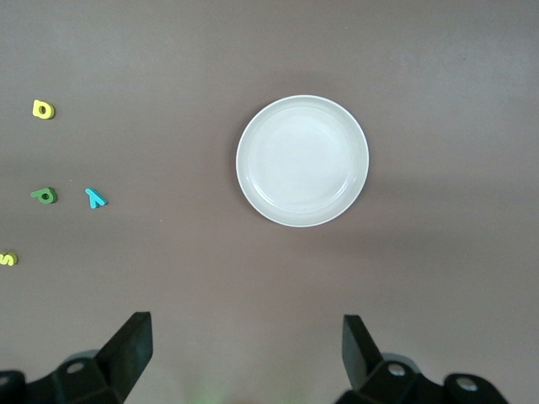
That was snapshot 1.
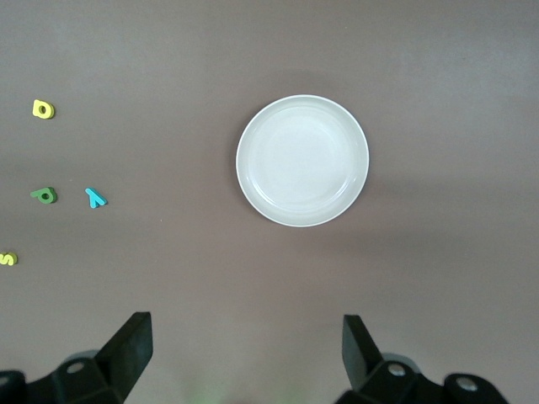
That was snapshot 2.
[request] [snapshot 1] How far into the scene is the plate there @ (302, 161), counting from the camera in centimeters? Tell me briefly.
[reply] Seen from the camera, the plate there @ (302, 161) lies at a depth of 50.2 centimeters.
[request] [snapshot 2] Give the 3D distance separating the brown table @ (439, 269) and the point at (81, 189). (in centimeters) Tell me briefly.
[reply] The distance separating the brown table @ (439, 269) and the point at (81, 189) is roughly 60.7 centimeters.
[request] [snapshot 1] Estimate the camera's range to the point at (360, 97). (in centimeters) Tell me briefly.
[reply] From the lens, the point at (360, 97) is about 48.2 centimeters away.
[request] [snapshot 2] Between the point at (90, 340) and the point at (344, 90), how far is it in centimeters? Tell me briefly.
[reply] The point at (344, 90) and the point at (90, 340) are 61.6 centimeters apart.
